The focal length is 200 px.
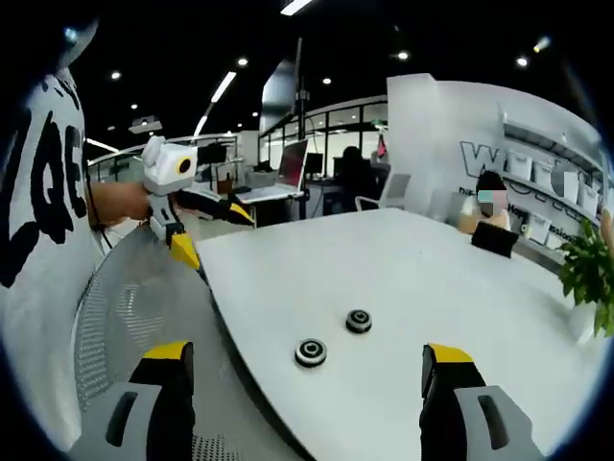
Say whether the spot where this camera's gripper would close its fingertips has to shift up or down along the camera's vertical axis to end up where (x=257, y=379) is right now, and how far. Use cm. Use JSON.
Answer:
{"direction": "down", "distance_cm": 10.9}

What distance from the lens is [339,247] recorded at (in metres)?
0.615

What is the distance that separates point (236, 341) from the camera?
0.271 m

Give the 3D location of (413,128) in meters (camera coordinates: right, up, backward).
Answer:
(1.370, 1.531, -2.057)

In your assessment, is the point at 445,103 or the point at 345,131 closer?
the point at 445,103

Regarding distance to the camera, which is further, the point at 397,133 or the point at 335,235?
the point at 397,133

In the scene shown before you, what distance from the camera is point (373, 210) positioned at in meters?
1.117

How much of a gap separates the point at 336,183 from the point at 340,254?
1882 mm

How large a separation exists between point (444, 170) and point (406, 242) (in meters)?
2.071

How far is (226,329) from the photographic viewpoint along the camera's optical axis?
0.971 feet

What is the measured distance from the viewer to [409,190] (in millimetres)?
2350

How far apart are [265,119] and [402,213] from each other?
3.028 ft

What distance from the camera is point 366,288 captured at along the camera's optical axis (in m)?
0.415

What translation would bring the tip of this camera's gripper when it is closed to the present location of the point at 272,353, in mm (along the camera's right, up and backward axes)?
(-55, -91, -132)

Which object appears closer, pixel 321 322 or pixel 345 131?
pixel 321 322

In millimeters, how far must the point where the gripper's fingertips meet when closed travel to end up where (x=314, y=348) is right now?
146

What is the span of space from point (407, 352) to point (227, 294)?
34.2 centimetres

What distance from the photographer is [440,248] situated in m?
0.647

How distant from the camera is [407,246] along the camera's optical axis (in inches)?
25.31

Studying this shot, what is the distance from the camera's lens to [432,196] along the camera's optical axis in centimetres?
218.2

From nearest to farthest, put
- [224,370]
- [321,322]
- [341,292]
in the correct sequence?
[224,370] < [321,322] < [341,292]

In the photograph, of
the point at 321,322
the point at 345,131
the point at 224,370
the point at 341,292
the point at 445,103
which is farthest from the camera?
the point at 345,131

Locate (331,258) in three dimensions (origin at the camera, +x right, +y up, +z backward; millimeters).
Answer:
(61, -34, -543)

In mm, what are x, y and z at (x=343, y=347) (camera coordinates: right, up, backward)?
(52, -150, -272)

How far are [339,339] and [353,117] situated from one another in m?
3.922

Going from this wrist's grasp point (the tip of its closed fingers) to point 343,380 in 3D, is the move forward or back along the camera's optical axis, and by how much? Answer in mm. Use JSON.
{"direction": "forward", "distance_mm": 93}

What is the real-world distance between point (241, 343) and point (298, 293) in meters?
0.160
